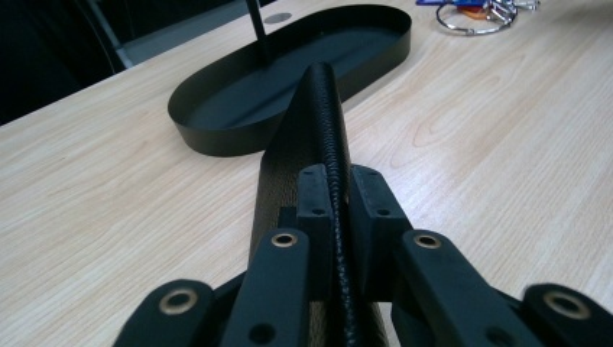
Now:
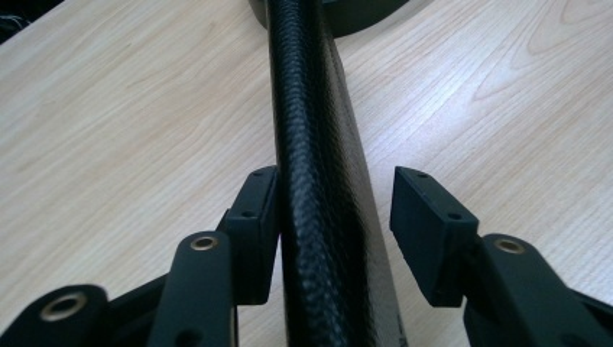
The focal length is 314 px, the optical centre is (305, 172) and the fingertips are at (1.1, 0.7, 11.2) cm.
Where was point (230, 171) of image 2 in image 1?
[128, 274]
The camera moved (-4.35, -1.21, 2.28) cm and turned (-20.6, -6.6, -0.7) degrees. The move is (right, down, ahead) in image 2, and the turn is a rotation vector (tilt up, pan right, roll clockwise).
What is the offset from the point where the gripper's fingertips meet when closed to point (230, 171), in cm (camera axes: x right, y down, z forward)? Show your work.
In image 1: (128, 274)
Lens distortion: small
Corrected for the turn = (128, 274) rotated by (20.6, 6.6, 0.7) degrees = (179, 154)
Disparity in x = 179 - 230 = -51 px
Pixels from centre = 179 - 305 = -126 px
Depth = (focal length * move right - pixels from centre * move ahead) / disparity = (314 * (-4.35) - (-126) * 2.28) / (-51) = (-1365.9 - (-287.28)) / (-51) = -1078.62 / (-51) = 21.1 cm
Right of the camera = (x - centre x) * depth / focal length = (230 - 305) * 21.1 / 314 = -5.0 cm
Down from the camera = (y - centre y) * depth / focal length = (171 - 172) * 21.1 / 314 = -0.1 cm
From the fingertips = (right, down, depth) - fingertips = (-5.0, -0.1, 21.1) - (1.1, 0.7, 11.2) = (-6.1, -0.8, 9.9) cm
Is that point where the fingertips would close? no
